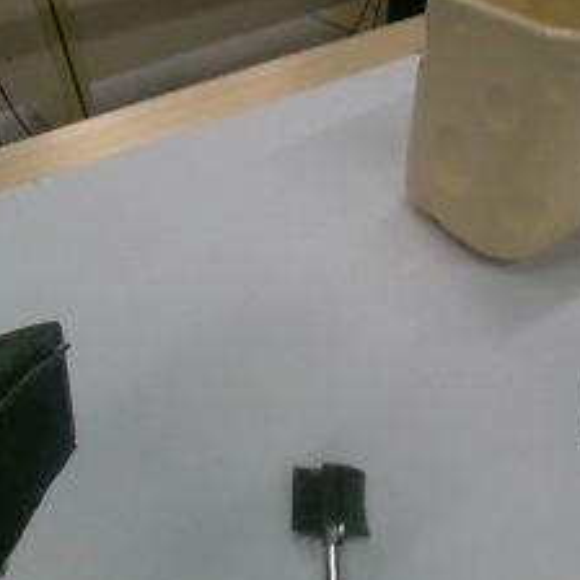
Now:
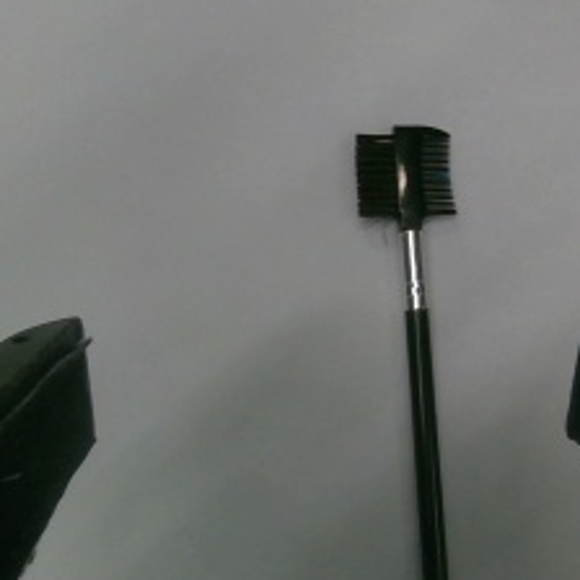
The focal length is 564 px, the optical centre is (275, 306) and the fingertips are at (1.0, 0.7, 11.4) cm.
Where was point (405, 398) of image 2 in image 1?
out of view
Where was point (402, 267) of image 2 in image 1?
[324, 578]
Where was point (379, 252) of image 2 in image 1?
[306, 564]
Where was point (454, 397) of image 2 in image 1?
out of view
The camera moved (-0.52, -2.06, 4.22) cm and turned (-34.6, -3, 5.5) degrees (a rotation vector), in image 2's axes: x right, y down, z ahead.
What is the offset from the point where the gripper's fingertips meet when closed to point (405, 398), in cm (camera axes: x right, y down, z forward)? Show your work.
Same point in image 1: out of view, so can't triangulate
Depth ≈ 14.1 cm
Right of the camera = (x − centre x) × depth ÷ focal length = (405 − 275) × 14.1 ÷ 564 = 3.2 cm
Down from the camera = (y − centre y) × depth ÷ focal length = (398 − 306) × 14.1 ÷ 564 = 2.3 cm
From the fingertips = (right, down, depth) − fingertips = (3.2, 2.3, 14.1) − (1.0, 0.7, 11.4) = (2.2, 1.6, 2.7) cm
Between the fingers? no
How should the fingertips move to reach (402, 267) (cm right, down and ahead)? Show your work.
Same point in image 1: (324, 578)
Lens distortion: small
With the camera's turn undone = (324, 578) rotated by (34.6, 3, -5.5) degrees = (357, 212)
Parallax in y = 212 − 267 = -55 px
Pixels from centre = 212 − 306 = -94 px
Depth = (focal length × move down − pixels from centre × move ahead) ÷ parallax = (564 × (-2.06) − (-94) × 4.22) ÷ (-55) = (-1161.84 − (-396.68)) ÷ (-55) = -765.16 ÷ (-55) = 13.9 cm
Right of the camera = (x − centre x) × depth ÷ focal length = (402 − 275) × 13.9 ÷ 564 = 3.1 cm
Down from the camera = (y − centre y) × depth ÷ focal length = (267 − 306) × 13.9 ÷ 564 = -1.0 cm
From the fingertips = (right, down, depth) − fingertips = (3.1, -1.0, 13.9) − (1.0, 0.7, 11.4) = (2.1, -1.7, 2.5) cm
Between the fingers? no
